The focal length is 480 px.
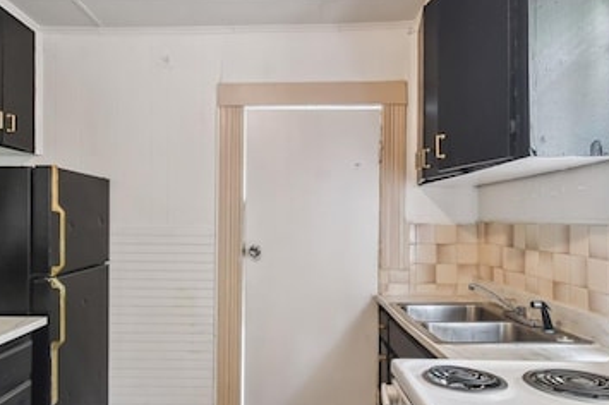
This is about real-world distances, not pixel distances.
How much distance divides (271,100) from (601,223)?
171 centimetres

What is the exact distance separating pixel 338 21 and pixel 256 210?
1.16m

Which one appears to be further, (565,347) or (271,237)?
(271,237)

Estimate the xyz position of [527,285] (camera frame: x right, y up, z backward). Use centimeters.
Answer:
(96, -36, -214)

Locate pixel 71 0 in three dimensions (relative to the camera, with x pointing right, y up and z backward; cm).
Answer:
(-120, 103, -238)

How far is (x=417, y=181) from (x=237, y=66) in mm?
1213

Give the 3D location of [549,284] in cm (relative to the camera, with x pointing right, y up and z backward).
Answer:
(96, -32, -194)

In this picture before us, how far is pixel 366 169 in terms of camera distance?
107 inches

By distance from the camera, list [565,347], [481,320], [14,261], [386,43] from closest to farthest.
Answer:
[565,347]
[14,261]
[481,320]
[386,43]

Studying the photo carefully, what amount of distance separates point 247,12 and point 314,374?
203 cm

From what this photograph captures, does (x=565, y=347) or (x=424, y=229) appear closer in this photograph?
(x=565, y=347)

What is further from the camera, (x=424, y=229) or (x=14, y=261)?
(x=424, y=229)

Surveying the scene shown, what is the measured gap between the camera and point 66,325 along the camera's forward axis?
2077 millimetres

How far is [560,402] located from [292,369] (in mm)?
1796

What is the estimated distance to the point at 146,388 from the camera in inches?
104

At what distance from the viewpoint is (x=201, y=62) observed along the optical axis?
8.95ft

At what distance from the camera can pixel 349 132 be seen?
8.95ft

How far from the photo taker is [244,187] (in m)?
2.70

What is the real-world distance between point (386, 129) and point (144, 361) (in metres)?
1.89

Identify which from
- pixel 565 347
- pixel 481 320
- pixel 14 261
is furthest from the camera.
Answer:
pixel 481 320

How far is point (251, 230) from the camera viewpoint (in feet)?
8.86

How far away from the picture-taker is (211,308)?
2.66 m

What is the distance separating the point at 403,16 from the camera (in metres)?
2.66
